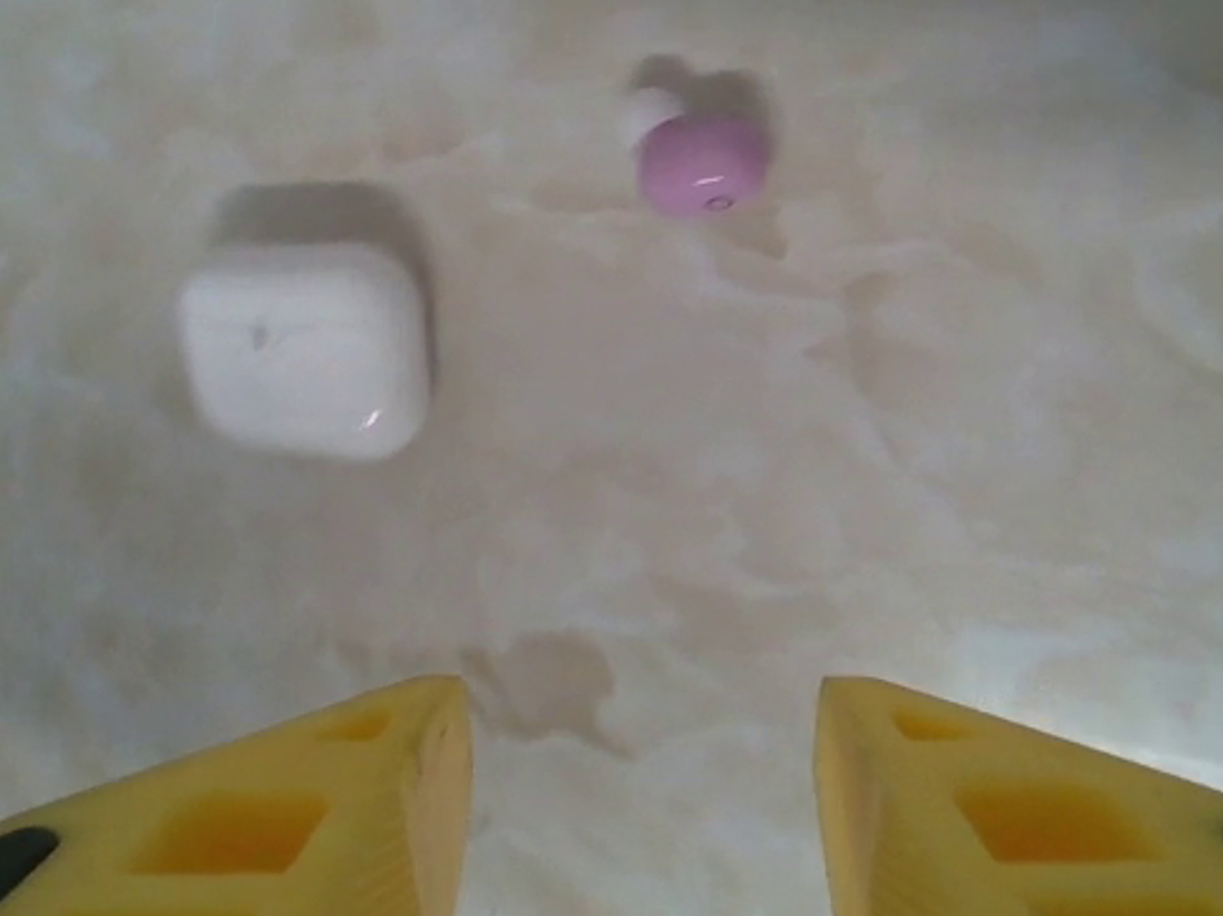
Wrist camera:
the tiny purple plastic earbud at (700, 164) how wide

21 mm

